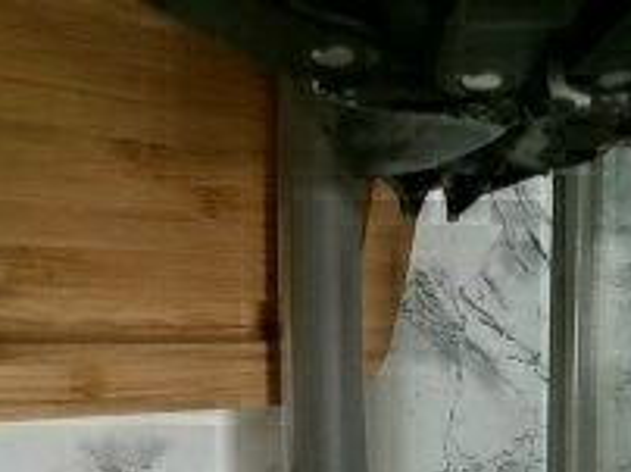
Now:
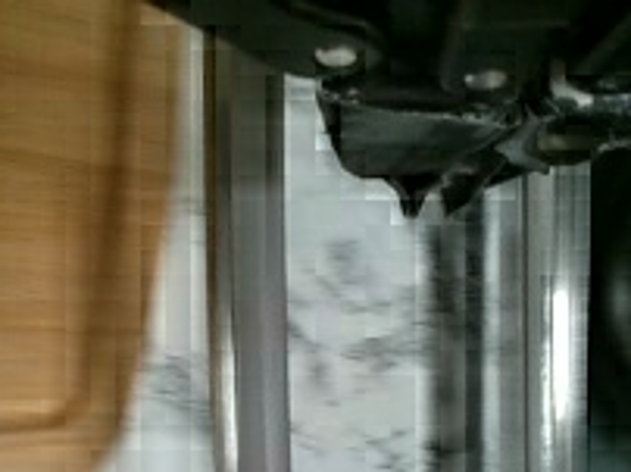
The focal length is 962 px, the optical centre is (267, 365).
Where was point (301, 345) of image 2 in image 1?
hidden
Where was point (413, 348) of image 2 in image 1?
out of view
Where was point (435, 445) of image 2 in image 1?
out of view
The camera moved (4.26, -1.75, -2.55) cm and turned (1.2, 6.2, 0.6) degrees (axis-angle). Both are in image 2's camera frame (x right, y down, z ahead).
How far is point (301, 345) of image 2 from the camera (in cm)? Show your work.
In image 1: hidden, so can't triangulate
Estimated depth ≈ 32.3 cm
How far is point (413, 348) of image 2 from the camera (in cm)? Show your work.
In image 1: out of view, so can't triangulate
Estimated depth ≈ 35.9 cm
